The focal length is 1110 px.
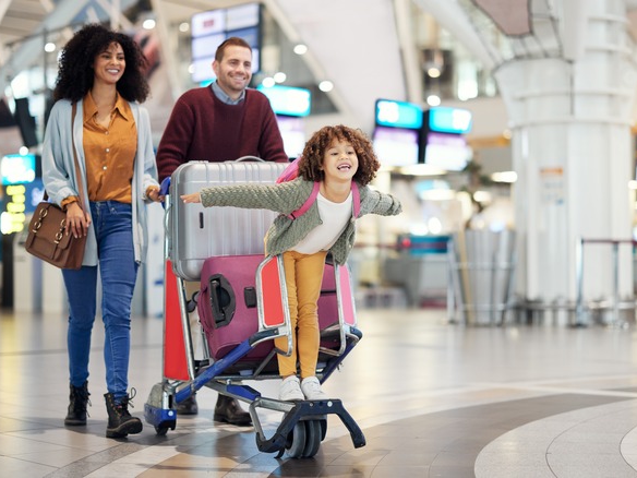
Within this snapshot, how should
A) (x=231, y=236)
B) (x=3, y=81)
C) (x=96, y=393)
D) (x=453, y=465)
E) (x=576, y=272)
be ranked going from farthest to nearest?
(x=3, y=81), (x=576, y=272), (x=96, y=393), (x=231, y=236), (x=453, y=465)

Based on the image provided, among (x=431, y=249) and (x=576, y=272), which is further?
(x=431, y=249)

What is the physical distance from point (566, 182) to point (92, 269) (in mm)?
9017

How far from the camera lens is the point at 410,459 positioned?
4.01 meters

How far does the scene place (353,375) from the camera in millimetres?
7157

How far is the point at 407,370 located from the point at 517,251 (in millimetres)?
6331

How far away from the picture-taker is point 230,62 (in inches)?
191

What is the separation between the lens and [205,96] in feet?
16.5

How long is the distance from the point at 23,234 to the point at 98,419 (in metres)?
15.1

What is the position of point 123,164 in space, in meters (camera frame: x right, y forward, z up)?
(-0.85, 4.86, 0.33)

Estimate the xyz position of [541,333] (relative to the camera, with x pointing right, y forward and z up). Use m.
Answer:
(2.38, 11.78, -1.00)

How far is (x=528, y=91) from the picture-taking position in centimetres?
1313

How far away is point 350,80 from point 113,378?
23.1 meters

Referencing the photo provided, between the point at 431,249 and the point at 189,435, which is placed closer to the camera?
the point at 189,435

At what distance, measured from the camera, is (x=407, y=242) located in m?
24.2

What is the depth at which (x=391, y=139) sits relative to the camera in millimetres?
19227

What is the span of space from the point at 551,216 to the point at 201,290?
30.5ft

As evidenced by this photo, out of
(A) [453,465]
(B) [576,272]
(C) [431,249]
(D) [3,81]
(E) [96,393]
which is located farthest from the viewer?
(D) [3,81]

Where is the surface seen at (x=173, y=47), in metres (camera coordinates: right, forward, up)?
(-4.96, 38.21, 6.57)

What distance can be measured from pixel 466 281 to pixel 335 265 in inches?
379

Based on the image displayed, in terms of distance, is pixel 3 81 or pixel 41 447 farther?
pixel 3 81

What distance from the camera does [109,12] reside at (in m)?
29.7

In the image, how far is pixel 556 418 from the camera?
200 inches
